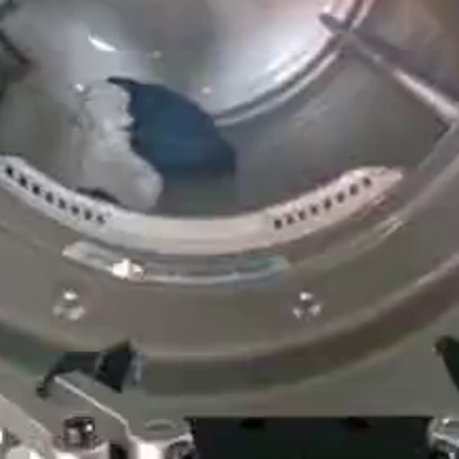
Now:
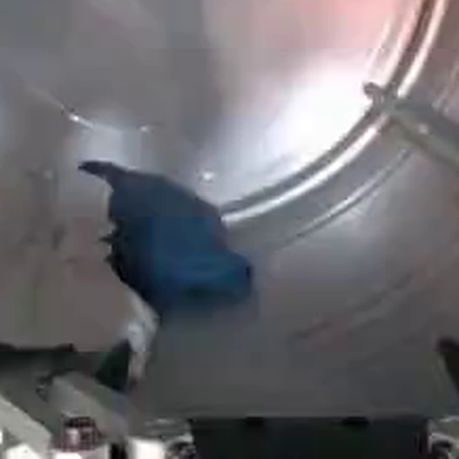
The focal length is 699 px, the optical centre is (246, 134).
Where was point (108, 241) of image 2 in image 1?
[129, 131]
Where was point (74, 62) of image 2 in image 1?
[102, 0]
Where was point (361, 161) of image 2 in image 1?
[323, 78]
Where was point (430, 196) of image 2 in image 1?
[370, 100]
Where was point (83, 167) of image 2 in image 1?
[109, 80]
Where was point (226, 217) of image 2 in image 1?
[219, 122]
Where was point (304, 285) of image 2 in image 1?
[274, 164]
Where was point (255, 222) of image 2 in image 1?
[241, 124]
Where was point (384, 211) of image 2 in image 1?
[337, 113]
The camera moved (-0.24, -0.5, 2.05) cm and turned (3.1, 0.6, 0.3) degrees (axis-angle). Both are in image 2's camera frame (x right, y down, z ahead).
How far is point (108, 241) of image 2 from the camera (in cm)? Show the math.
Match in image 1: (129, 131)
Lens distortion: small
Corrected for the turn = (129, 131) rotated by (-3.1, -0.6, -0.3) degrees = (121, 170)
Shift in y = 170 − 241 = -71 px
Pixels from centre = 170 − 134 = 36 px
Depth = (focal length × move down − pixels from centre × move ahead) ÷ shift = (699 × (-0.5) − 36 × 2.05) ÷ (-71) = (-349.5 − 73.8) ÷ (-71) = -423.3 ÷ (-71) = 6.0 cm
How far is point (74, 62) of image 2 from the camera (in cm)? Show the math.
Match in image 1: (102, 0)
Lens distortion: small
Corrected for the turn = (102, 0) rotated by (-3.1, -0.6, -0.3) degrees = (95, 39)
Shift in y = 39 − 62 = -23 px
Pixels from centre = 39 − 134 = -95 px
Depth = (focal length × move down − pixels from centre × move ahead) ÷ shift = (699 × (-0.5) − (-95) × 2.05) ÷ (-23) = (-349.5 − (-194.75)) ÷ (-23) = -154.75 ÷ (-23) = 6.7 cm
